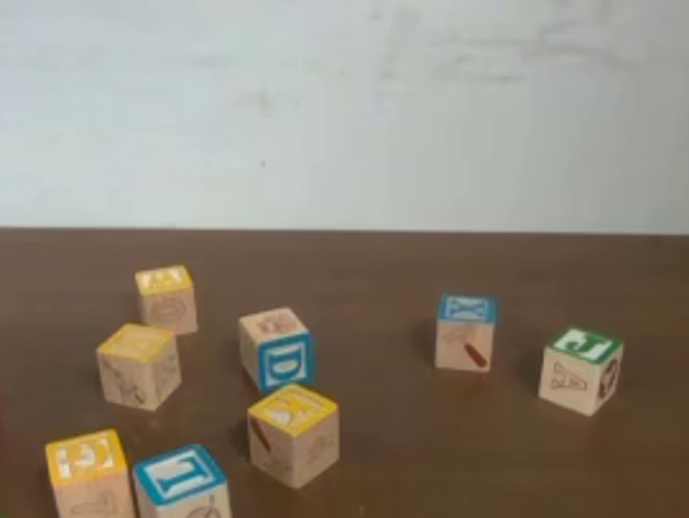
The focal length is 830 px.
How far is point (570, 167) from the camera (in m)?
0.599
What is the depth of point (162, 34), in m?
0.567
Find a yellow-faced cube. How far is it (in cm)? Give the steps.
Position in the image: (292, 417)
Edge pixels: (293, 386), (293, 486)
Apparent span = 486 − 386 = 100 px
True span ≈ 4.5 cm
Distance = focal length × true span / apparent span = 830 × 4.5 / 100 = 37.4 cm
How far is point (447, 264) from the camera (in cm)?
57.7
